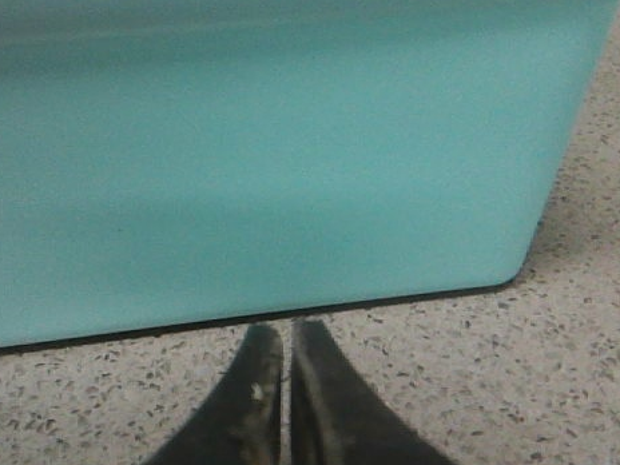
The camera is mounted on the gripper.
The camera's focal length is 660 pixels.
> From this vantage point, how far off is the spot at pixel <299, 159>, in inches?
6.0 in
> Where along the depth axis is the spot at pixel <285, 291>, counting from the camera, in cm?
18.3 cm
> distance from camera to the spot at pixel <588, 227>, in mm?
226 mm
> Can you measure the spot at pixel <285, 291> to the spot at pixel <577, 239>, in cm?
10.3 cm
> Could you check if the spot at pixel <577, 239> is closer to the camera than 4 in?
no
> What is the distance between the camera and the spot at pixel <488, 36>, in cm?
14.2 cm
